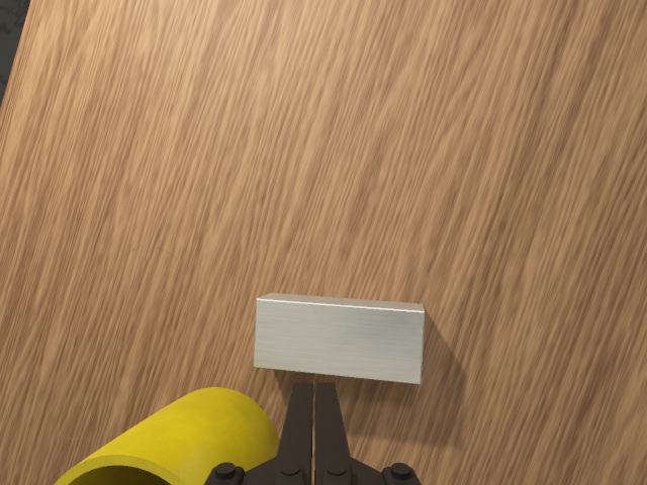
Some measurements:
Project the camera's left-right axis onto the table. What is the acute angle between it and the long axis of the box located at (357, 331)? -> 3 degrees
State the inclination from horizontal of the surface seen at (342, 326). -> 0 degrees
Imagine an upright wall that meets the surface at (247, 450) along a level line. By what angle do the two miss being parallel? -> 2 degrees
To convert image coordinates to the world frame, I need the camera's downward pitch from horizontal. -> 80 degrees
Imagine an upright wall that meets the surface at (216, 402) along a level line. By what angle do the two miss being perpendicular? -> 87 degrees
